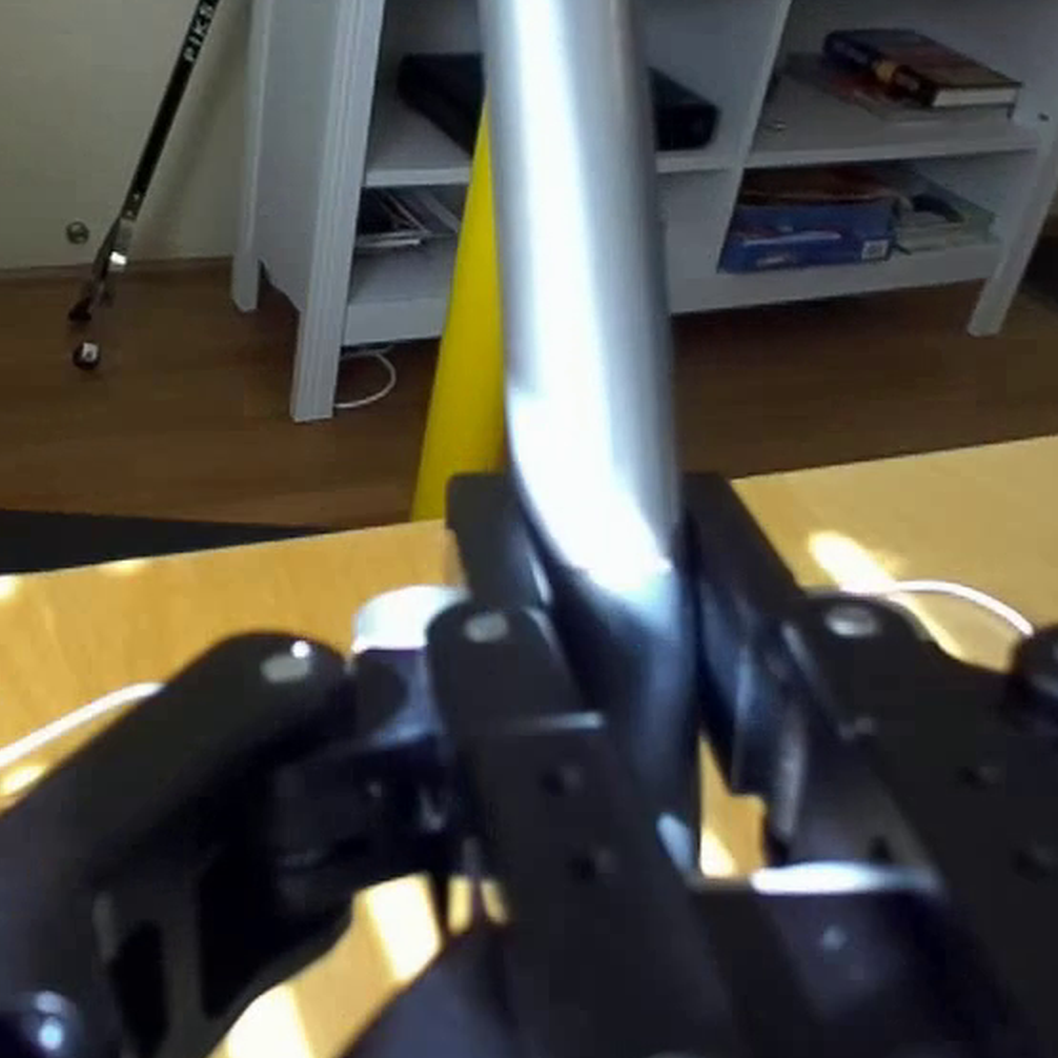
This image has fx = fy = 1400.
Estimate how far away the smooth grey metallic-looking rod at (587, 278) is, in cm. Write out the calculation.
Physical size ≈ 1.7 cm
Edges: (503, 286), (664, 272)
Size in pixels = √((664 - 503)² + (286 - 272)²) = 162 px
Distance = focal length × physical size / size in pixels = 1400 × 1.7 / 162 = 14.7 cm
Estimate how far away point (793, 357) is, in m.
2.05
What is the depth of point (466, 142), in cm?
170.2
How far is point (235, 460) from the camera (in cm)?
168.1
